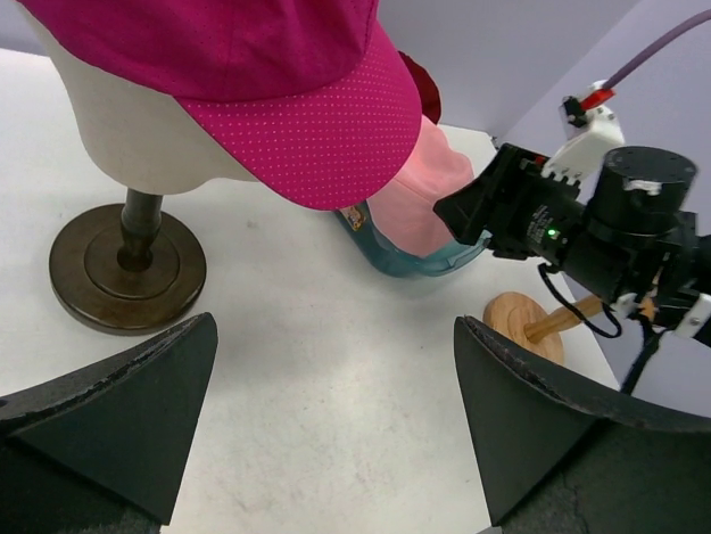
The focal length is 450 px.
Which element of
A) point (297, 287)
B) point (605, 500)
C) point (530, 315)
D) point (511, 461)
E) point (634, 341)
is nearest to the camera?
point (605, 500)

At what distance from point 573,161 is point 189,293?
40.4cm

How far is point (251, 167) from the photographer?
224 mm

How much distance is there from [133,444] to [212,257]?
0.473 metres

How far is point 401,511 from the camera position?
50.2 centimetres

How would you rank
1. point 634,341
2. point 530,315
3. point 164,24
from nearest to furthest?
1. point 164,24
2. point 530,315
3. point 634,341

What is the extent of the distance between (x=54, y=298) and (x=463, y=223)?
414 millimetres

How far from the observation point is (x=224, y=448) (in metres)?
0.448

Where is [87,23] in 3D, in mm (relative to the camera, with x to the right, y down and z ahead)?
(-103, -93, 170)

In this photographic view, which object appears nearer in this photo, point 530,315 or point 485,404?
point 485,404

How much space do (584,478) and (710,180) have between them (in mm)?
878

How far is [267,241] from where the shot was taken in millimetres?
596

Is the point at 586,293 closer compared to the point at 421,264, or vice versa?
the point at 421,264

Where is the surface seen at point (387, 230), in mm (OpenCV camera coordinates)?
(40, -45, 560)

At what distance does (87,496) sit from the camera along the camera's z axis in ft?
0.252

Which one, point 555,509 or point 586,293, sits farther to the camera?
point 586,293

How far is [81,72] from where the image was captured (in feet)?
0.703

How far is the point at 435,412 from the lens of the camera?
589 mm

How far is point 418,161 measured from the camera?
1.784 ft

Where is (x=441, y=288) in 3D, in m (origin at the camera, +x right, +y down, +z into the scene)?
(0.137, 0.034, 0.710)

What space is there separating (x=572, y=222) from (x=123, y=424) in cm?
36.7

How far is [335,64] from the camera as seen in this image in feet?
0.741

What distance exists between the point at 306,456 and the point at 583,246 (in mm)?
347
